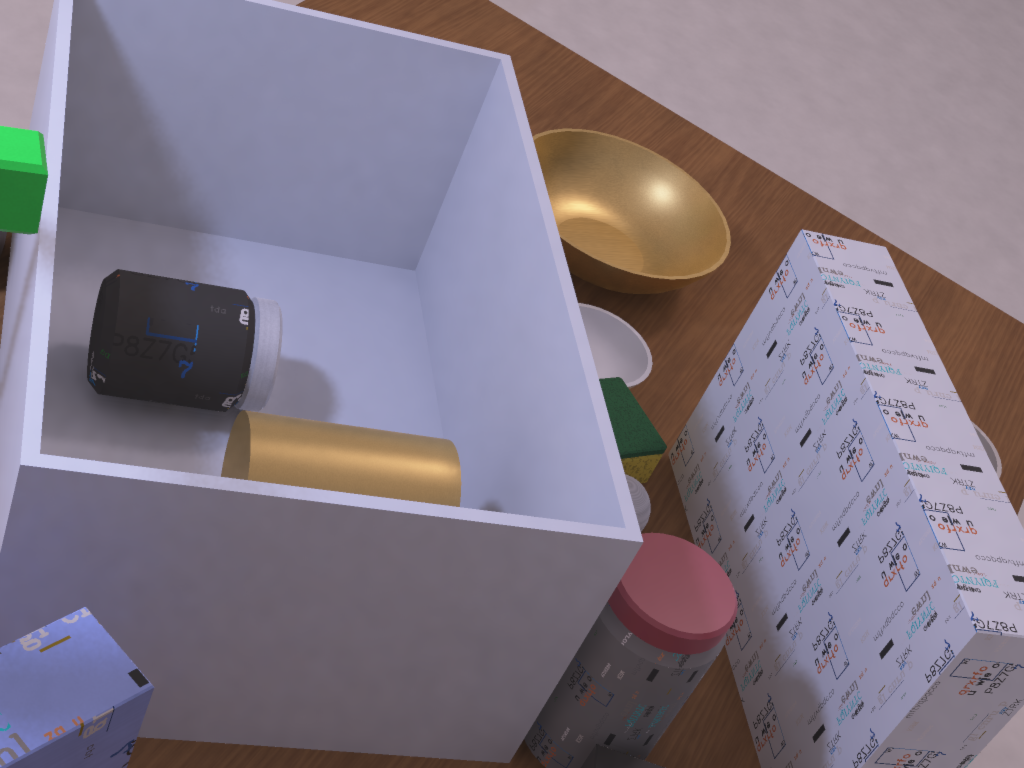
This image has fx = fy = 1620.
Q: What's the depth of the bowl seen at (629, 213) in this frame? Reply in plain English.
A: That's 47 inches.
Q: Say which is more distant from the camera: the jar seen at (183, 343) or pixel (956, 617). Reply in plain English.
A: The jar seen at (183, 343) sits farther back.
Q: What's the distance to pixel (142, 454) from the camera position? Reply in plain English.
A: Pixel (142, 454) sits about 34 inches away.
